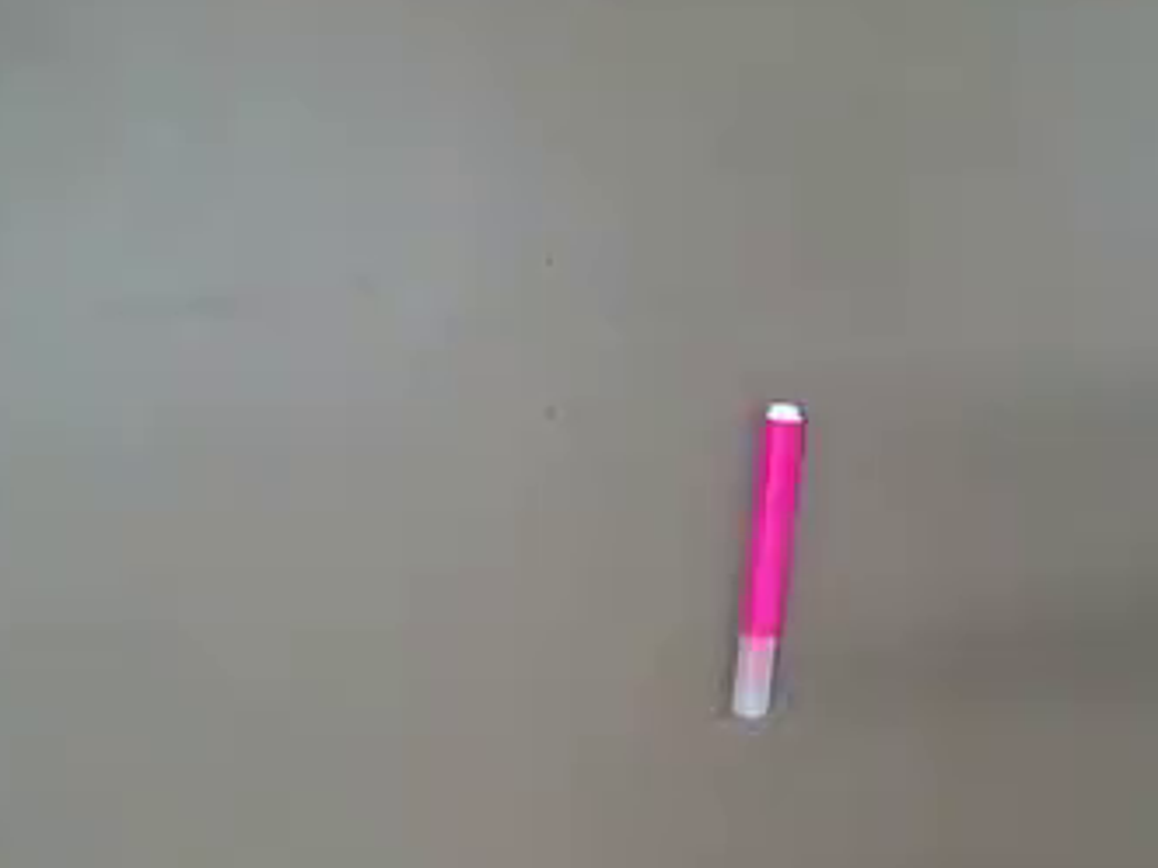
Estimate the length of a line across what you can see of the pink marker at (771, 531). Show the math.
Actual span ≈ 13.2 cm
Edges: (748, 720), (788, 404)
Span in the image = √((788 - 748)² + (720 - 404)²) = 319 px
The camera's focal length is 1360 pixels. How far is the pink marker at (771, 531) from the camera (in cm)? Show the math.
Distance from the camera = focal length · actual span / span in the image = 1360 · 13.2 / 319 = 56.3 cm
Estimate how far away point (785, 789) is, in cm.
59.7
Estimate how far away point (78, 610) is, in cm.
57.7
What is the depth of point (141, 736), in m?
0.590
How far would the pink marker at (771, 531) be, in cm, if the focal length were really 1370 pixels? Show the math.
Distance from the camera = focal length · actual span / span in the image = 1370 · 13.2 / 319 = 56.7 cm
